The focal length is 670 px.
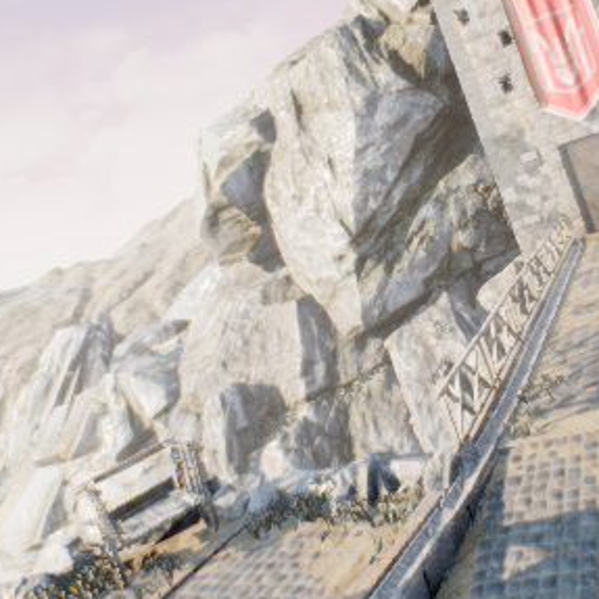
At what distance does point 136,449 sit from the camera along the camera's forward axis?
37631mm

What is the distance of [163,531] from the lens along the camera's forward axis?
1430 centimetres

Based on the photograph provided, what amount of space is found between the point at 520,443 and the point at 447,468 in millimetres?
1339

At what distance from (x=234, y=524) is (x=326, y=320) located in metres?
21.4

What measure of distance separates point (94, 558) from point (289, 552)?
16.1 ft

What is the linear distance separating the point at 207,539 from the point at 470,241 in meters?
20.4

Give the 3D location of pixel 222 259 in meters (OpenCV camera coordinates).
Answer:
(-4.29, -2.68, 41.54)

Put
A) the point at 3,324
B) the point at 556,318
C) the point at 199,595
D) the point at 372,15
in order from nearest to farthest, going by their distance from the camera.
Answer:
the point at 199,595, the point at 556,318, the point at 372,15, the point at 3,324

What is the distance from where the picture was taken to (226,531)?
527 inches

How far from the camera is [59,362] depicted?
45.6 m

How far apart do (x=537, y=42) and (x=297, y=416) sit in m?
19.9

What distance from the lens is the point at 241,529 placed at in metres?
13.1

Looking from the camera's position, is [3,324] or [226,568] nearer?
[226,568]

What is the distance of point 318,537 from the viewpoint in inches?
453

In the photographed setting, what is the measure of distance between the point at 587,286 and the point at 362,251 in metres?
13.6

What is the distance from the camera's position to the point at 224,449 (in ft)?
108

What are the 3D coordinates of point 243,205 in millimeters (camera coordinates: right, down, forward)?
(-2859, -5374, 37404)

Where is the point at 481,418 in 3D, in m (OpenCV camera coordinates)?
(3.48, 2.17, 12.68)

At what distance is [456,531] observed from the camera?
32.9ft

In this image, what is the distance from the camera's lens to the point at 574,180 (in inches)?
1034

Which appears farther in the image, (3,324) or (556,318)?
(3,324)

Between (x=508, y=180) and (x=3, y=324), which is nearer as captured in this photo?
(x=508, y=180)

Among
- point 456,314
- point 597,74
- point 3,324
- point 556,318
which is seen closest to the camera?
point 556,318
